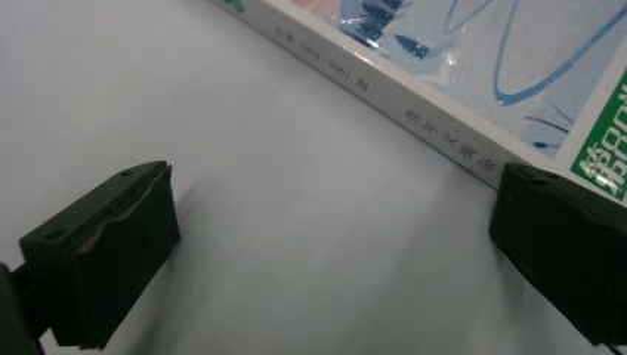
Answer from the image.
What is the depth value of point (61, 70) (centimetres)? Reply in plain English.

The distance from the camera to point (61, 70) is 11 cm.

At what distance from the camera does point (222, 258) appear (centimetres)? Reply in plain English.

The depth of point (222, 258) is 9 cm.

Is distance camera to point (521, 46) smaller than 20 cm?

Yep

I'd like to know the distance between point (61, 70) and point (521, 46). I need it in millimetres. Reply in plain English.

The 3D distance between point (61, 70) and point (521, 46) comes to 170 mm.

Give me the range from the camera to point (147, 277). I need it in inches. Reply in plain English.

The camera sees point (147, 277) at a depth of 3 in.

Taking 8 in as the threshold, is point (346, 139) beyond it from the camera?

Nope

